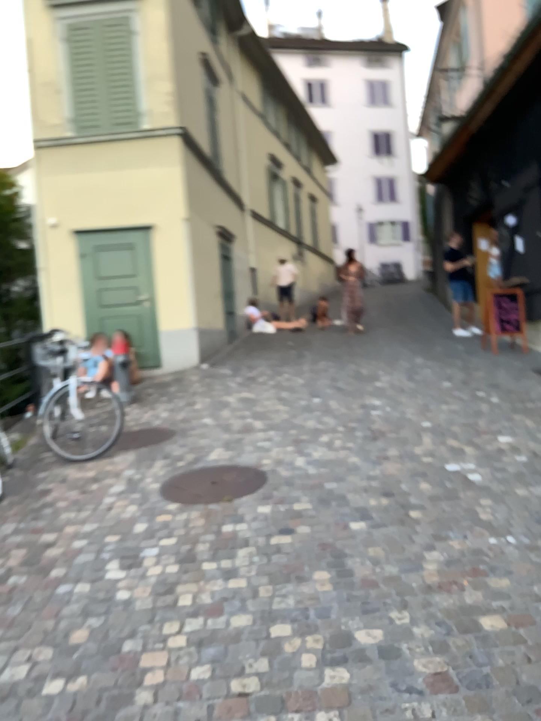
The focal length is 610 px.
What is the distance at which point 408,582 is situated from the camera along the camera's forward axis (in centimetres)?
269

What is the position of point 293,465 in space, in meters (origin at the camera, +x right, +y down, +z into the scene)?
(0.17, 0.82, 4.44)

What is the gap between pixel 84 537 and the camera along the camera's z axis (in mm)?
3467

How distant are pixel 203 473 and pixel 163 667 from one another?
216 centimetres

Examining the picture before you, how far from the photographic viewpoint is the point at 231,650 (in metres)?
2.32

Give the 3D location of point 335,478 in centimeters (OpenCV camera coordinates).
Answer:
(44, 84, 408)

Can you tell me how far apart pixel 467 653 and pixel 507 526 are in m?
1.14

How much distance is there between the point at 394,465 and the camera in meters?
4.27

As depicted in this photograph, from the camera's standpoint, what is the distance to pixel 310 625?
244cm

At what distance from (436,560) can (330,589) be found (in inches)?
21.8

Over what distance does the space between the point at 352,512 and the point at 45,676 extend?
1.83 m

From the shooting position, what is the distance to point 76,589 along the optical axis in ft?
9.48

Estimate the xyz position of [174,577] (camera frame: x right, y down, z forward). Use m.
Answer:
(-0.45, 1.08, 2.93)

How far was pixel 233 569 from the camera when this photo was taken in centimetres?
296

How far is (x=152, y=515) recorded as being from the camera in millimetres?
3715

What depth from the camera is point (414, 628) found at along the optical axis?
2.36m
